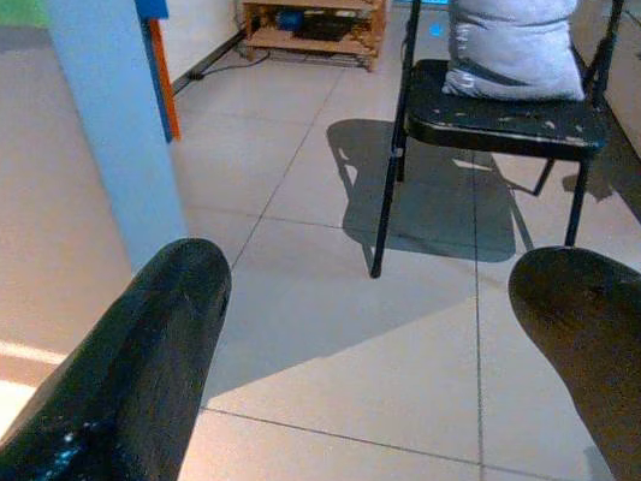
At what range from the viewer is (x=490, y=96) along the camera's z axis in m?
0.892

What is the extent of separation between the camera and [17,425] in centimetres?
6.2

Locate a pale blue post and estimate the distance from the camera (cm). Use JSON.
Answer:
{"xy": [108, 112], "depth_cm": 51.4}

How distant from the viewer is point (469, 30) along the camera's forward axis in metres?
0.876

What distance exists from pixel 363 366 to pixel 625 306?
32.48 inches

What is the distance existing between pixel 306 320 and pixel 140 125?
50.5 cm

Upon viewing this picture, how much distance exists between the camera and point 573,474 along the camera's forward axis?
0.715 meters

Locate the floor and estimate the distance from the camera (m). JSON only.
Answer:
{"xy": [355, 352], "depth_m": 0.891}

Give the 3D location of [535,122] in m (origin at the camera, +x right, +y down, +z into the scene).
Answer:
(0.377, -0.208, 0.838)

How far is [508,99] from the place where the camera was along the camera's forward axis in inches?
35.02

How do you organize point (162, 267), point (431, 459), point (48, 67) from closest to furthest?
point (162, 267) → point (48, 67) → point (431, 459)

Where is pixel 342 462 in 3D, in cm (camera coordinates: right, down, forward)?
(3.3, 33.7, 74.2)

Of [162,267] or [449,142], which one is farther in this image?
[449,142]

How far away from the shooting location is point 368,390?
83.4cm

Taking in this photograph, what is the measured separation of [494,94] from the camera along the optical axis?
88.6cm

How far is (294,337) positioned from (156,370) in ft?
2.849

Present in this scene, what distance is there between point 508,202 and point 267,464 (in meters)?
0.872

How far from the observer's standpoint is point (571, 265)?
0.091m

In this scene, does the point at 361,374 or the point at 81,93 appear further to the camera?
the point at 361,374
